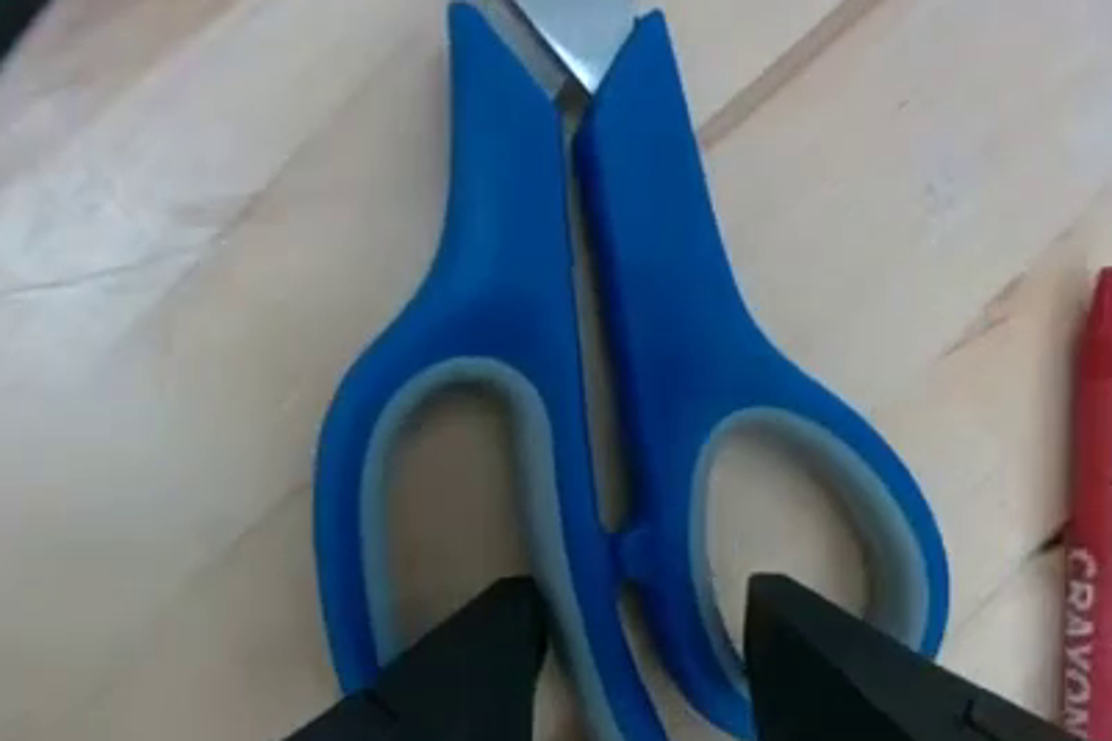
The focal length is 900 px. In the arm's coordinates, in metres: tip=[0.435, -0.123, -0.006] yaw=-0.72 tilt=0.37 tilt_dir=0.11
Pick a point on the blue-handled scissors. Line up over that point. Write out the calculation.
Blue-handled scissors: pixel (683, 345)
Spot straight below the gripper: (643, 622)
Error right in the picture ≈ 0.001 m
Error up in the picture ≈ 0.033 m
Picture right, in the arm's axes = (cos(yaw), sin(yaw)) = (cos(-0.72), sin(-0.72)) = (0.752, -0.659)
Picture up, in the arm's axes = (-sin(yaw), cos(yaw)) = (0.659, 0.752)
Move = error right × picture right + error up × picture up = 0.001 × (0.752, -0.659) + 0.033 × (0.659, 0.752) = (0.022, 0.024) m
Goal = tip + move = (0.435, -0.123) + (0.022, 0.024) = (0.457, -0.099) m
Distance to move = √(0.022² + 0.024²) = 0.033 m
Already lined up (within 0.02 m)? 0.033 ≥ 0.02, so no
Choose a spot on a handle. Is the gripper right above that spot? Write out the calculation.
Handle: pixel (625, 550)
Spot straight below the gripper: (643, 622)
Error right in the picture ≈ -0.005 m
Error up in the picture ≈ 0.010 m
Picture right, in the arm's axes = (cos(yaw), sin(yaw)) = (cos(-0.72), sin(-0.72)) = (0.752, -0.659)
Picture up, in the arm's axes = (-sin(yaw), cos(yaw)) = (0.659, 0.752)
Move = error right × picture right + error up × picture up = -0.005 × (0.752, -0.659) + 0.010 × (0.659, 0.752) = (0.003, 0.011) m
Goal = tip + move = (0.435, -0.123) + (0.003, 0.011) = (0.438, -0.112) m
Distance to move = √(0.003² + 0.011²) = 0.011 m
Lined up (within 0.02 m)? 0.011 < 0.02, so yes
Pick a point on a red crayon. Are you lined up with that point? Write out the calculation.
Red crayon: pixel (1102, 514)
Spot straight below the gripper: (643, 622)
Error right in the picture ≈ 0.058 m
Error up in the picture ≈ 0.012 m
Picture right, in the arm's axes = (cos(yaw), sin(yaw)) = (cos(-0.72), sin(-0.72)) = (0.752, -0.659)
Picture up, in the arm's axes = (-sin(yaw), cos(yaw)) = (0.659, 0.752)
Move = error right × picture right + error up × picture up = 0.058 × (0.752, -0.659) + 0.012 × (0.659, 0.752) = (0.052, -0.029) m
Goal = tip + move = (0.435, -0.123) + (0.052, -0.029) = (0.487, -0.152) m
Distance to move = √(0.052² + (-0.029)²) = 0.060 m
Lined up (within 0.02 m)? 0.060 ≥ 0.02, so no
